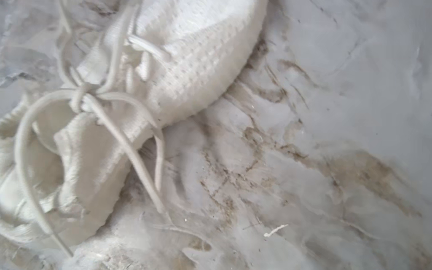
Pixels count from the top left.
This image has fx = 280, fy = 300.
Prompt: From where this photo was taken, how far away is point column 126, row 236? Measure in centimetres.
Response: 20.4 cm.

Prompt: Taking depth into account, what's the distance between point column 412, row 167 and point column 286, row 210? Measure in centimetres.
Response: 8.6 cm.

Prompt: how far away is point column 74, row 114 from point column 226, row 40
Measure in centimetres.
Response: 10.4 cm.

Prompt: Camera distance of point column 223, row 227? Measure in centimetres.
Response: 20.0 cm.

